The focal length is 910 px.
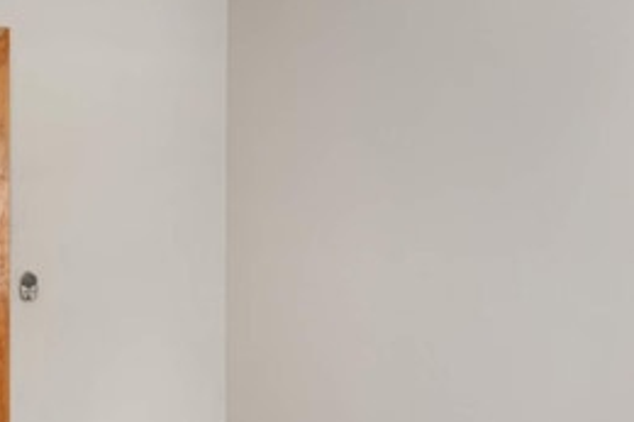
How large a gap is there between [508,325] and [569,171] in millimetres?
423

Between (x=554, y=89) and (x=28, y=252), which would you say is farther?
(x=28, y=252)

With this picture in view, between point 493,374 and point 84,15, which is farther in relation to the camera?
point 84,15

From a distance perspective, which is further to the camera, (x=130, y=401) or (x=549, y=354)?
(x=130, y=401)

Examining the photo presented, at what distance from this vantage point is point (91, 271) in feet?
11.6

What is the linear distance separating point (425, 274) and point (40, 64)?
1.77 meters

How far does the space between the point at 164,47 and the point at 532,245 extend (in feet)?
6.43

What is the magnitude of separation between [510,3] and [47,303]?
2.06m

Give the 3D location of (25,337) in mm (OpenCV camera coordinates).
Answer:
(-1137, 498, 3402)

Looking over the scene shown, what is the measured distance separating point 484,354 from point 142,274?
1.64m

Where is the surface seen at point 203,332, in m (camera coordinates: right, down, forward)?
(-0.48, 0.51, 3.77)

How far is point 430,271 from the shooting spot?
2.65 metres

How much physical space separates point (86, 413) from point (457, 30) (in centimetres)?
206

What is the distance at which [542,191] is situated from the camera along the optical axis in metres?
2.28

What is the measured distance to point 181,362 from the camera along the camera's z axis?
3.71 metres

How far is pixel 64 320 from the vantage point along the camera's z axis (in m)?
3.49

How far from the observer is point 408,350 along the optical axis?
2731 mm

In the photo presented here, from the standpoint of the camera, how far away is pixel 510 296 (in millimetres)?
2376

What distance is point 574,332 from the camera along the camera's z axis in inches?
86.6

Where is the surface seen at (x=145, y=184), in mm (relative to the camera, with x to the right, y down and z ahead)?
(-706, -110, 3662)

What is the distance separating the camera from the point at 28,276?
3398 millimetres
